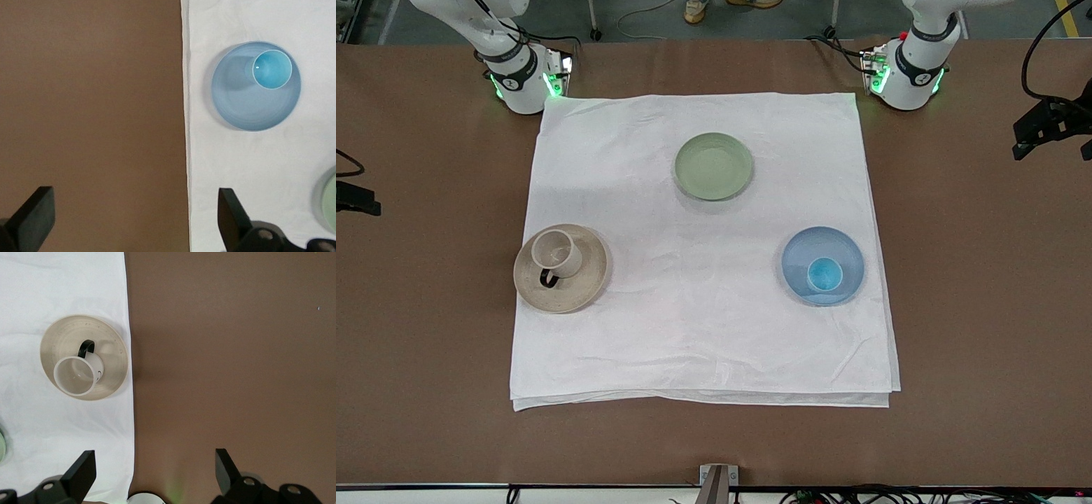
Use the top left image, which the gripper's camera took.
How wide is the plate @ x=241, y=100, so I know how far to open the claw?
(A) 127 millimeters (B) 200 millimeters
B
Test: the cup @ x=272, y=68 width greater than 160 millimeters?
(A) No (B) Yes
A
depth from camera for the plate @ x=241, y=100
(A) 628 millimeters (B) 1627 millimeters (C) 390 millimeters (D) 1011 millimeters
A
